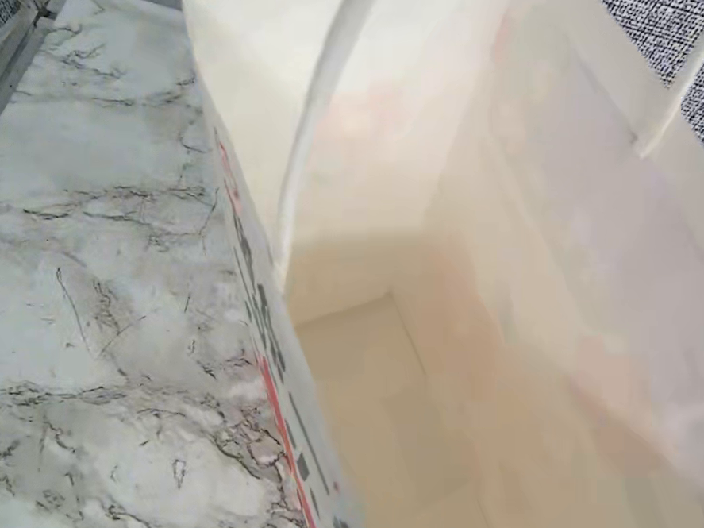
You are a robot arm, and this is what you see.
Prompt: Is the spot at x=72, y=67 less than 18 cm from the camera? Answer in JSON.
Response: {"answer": false}

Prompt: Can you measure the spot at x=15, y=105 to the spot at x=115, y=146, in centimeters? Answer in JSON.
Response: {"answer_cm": 8}

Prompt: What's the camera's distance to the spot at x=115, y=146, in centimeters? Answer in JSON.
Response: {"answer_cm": 42}

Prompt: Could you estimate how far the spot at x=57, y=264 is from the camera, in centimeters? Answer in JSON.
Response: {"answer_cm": 38}

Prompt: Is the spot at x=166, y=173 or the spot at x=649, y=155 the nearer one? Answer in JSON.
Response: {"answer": "spot at x=649, y=155"}

